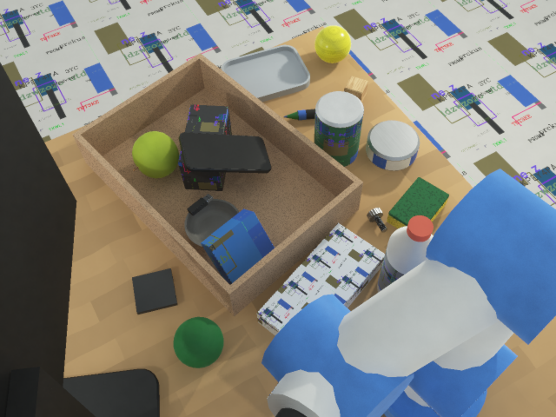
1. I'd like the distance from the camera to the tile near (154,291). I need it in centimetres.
87
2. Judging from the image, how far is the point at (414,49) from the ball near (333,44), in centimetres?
104
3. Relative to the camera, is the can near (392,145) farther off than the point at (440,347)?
Yes.
